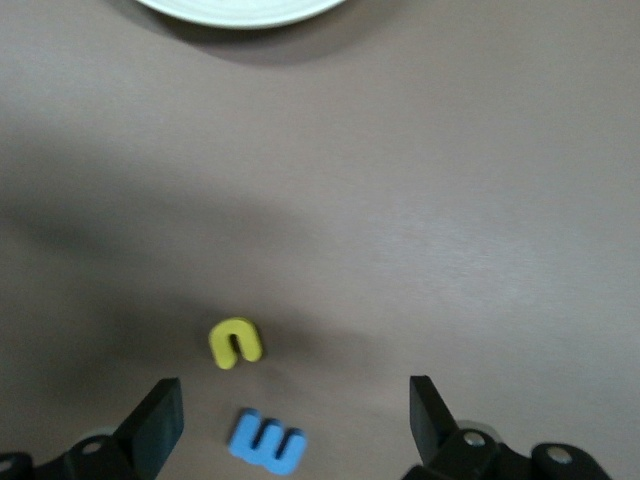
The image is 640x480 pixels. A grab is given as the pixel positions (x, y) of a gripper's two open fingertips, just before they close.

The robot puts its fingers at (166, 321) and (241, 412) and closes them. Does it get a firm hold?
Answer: No

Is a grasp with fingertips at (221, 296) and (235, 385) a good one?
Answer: Yes

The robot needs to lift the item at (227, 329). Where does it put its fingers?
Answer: [[195, 350], [277, 327]]

